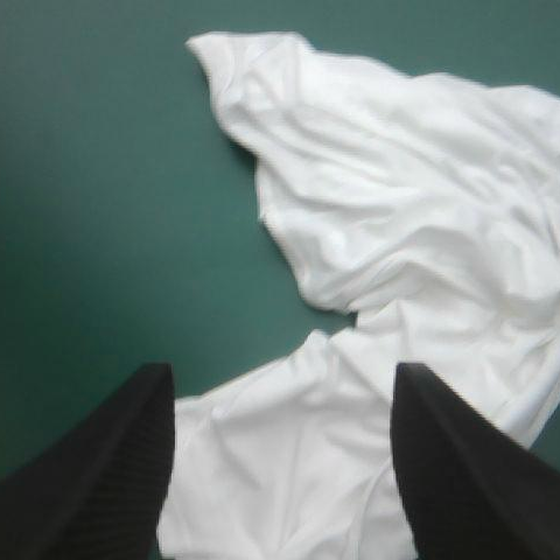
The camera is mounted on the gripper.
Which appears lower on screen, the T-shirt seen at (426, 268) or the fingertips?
the fingertips
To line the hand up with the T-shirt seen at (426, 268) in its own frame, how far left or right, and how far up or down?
right 4.1 in, then down 3.4 in
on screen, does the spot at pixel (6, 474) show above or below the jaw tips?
below
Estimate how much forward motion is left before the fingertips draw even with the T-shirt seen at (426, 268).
10.9 in
